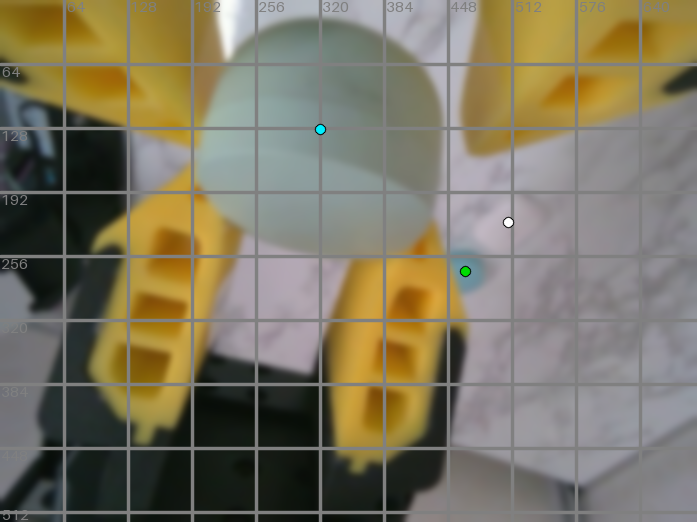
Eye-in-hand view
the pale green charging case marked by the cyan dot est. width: 4.1cm
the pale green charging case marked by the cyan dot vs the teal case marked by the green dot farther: the teal case
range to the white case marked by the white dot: 37.8cm
